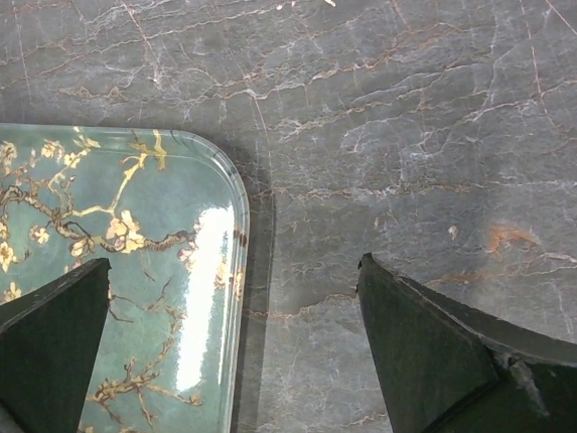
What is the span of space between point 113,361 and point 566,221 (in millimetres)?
235

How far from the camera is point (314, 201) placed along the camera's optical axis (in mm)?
219

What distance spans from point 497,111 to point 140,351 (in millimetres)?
215

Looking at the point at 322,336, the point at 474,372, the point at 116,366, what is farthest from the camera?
the point at 116,366

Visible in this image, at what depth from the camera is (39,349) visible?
0.090 m

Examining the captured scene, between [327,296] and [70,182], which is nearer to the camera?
[327,296]

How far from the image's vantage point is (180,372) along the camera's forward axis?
0.231m

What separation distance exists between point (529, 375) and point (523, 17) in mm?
181

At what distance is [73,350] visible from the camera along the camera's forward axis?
0.109 m

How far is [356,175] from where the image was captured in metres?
0.214

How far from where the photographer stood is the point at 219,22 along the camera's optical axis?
0.230m

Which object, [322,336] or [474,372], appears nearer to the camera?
[474,372]

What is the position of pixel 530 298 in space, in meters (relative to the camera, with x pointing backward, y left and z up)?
(-0.197, -0.102, -0.035)

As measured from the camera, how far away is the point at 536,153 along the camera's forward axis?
196 millimetres

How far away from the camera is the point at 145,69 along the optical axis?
0.241 meters

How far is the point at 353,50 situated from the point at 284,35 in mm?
36

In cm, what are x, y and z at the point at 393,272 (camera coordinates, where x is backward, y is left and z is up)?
(-12.8, -2.9, -1.6)

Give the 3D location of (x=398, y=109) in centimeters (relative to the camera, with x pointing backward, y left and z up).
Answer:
(-20.9, -5.0, 5.0)

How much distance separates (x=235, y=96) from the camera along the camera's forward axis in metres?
0.228

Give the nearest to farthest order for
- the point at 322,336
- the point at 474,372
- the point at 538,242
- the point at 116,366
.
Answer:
the point at 474,372 < the point at 538,242 < the point at 322,336 < the point at 116,366

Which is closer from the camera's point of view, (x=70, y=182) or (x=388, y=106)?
(x=388, y=106)

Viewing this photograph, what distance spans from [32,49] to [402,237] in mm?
250

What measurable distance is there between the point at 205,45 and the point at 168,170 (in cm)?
7.1
